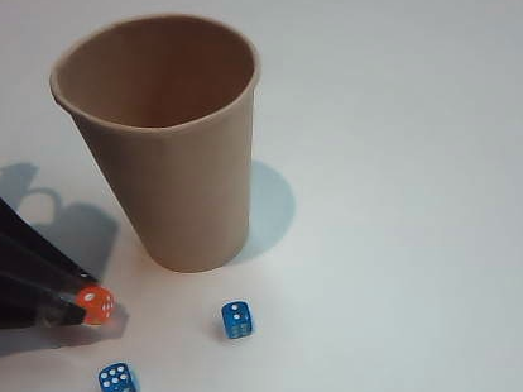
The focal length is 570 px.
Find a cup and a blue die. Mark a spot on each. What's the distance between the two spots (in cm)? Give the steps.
Cup: at (154, 91), depth ≈ 25.6 cm
Blue die: at (236, 316), depth ≈ 24.1 cm
Gap across the image ≈ 10.5 cm
Depth gap = 25.6 - 24.1 = 1.5 cm
Total distance = √(gap across the image² + depth gap²) = √(10.5² + 1.5²) = 10.6 cm
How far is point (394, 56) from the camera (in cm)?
37.4
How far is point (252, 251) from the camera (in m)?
0.279
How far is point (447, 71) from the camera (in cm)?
36.1
